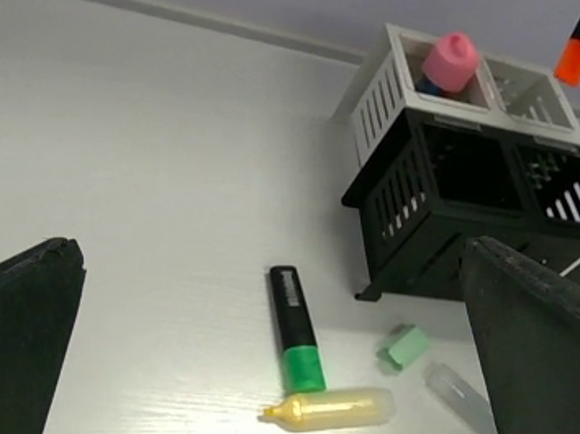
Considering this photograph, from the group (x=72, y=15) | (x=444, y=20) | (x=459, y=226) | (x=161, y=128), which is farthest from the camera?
(x=444, y=20)

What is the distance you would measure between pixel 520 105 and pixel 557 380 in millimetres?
588

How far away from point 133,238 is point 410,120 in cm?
23.4

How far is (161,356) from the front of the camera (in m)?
0.456

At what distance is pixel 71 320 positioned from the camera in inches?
5.84

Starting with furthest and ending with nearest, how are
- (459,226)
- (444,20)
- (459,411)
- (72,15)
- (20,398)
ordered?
1. (444,20)
2. (72,15)
3. (459,411)
4. (459,226)
5. (20,398)

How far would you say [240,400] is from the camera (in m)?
0.457

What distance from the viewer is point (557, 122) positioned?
0.588 m

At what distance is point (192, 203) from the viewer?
538 millimetres

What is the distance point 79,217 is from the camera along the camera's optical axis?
1.620 ft

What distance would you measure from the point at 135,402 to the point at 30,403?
322mm

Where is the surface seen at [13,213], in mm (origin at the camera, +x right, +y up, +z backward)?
(-204, 3, -475)

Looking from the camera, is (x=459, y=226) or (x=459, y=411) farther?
(x=459, y=411)

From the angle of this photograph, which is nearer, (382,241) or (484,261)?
(484,261)

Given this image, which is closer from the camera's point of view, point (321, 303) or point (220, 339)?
point (220, 339)

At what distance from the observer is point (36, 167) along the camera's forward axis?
50.4cm

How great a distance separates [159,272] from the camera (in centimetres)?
49.2

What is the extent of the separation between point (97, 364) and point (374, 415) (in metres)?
0.201

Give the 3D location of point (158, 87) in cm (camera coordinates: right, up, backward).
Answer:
(-12.5, 12.3, -60.0)

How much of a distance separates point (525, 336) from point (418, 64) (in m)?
0.496

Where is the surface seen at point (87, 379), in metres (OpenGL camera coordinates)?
(-0.133, -0.106, -0.428)

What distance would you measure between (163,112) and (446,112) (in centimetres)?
25.3

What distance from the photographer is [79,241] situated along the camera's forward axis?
0.482 metres
